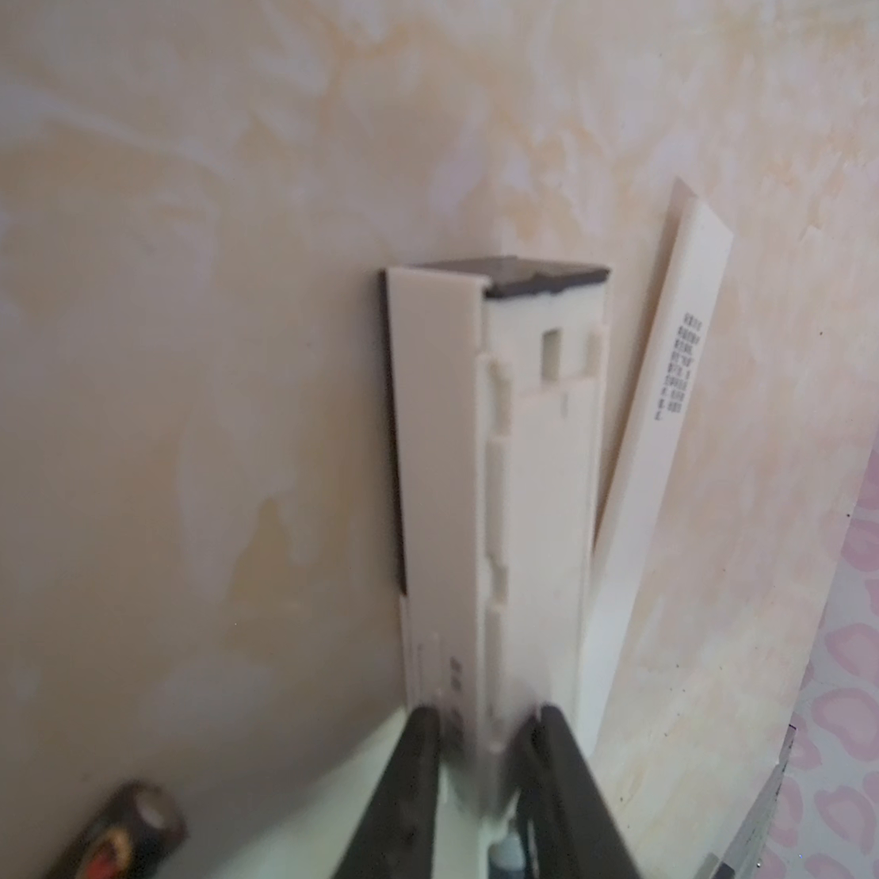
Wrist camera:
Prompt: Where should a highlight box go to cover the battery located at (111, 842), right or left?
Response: left

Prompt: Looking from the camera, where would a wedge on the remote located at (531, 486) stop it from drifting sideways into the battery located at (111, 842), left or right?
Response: left

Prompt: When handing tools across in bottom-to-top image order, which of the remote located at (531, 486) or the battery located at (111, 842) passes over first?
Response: the battery

